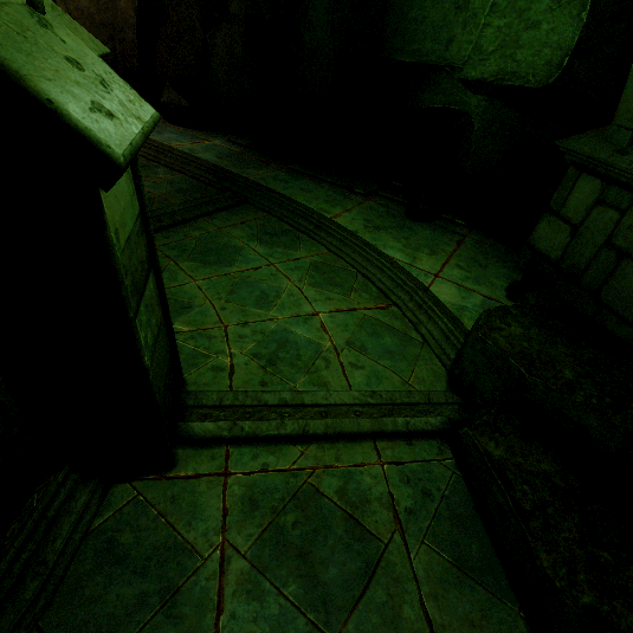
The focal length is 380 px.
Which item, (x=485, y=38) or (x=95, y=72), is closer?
(x=95, y=72)

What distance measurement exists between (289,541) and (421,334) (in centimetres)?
279

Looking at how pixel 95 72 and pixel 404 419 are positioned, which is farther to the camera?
pixel 404 419

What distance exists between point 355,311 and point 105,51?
145 inches

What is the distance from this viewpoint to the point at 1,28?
1368 mm

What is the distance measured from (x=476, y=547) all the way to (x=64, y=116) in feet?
10.9

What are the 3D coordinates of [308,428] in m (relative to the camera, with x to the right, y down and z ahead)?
(-0.06, 0.92, 3.13)

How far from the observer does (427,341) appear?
14.5ft

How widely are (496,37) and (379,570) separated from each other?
20.0 ft

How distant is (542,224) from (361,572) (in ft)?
17.8

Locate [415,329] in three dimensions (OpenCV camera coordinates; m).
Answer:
(1.24, 0.16, 4.63)

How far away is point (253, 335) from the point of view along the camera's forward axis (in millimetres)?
4066

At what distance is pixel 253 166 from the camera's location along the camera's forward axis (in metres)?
7.94

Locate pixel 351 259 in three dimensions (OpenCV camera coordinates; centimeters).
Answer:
(55, -87, 572)

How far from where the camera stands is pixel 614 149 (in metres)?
4.43

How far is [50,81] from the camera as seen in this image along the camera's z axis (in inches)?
55.4

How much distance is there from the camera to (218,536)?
247 cm

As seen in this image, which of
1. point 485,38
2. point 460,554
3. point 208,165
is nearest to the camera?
point 460,554

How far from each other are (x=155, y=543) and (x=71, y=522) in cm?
50

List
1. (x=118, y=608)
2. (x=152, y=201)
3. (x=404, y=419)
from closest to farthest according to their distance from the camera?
(x=118, y=608) < (x=404, y=419) < (x=152, y=201)

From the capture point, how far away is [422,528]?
2686mm

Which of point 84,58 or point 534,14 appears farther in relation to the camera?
point 534,14

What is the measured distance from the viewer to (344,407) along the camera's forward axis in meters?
3.42
